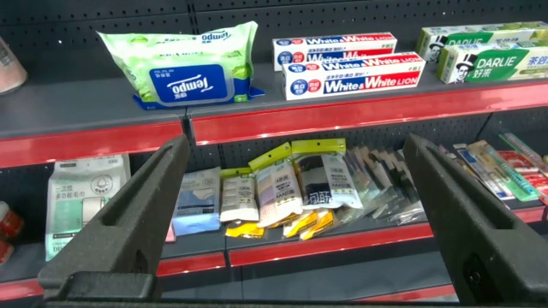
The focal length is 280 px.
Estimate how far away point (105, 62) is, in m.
0.543
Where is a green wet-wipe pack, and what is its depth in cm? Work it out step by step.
Location: (184, 64)
Edge pixels: (122, 70), (251, 62)
Apparent size = √((251 − 122)² + (70 − 62)²) = 129 px
True size ≈ 17.0 cm
Distance from the camera = focal length × true size ÷ apparent size = 280 × 17.0 ÷ 129 = 36.9 cm
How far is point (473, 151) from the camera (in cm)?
92.0
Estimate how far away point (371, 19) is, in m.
0.624
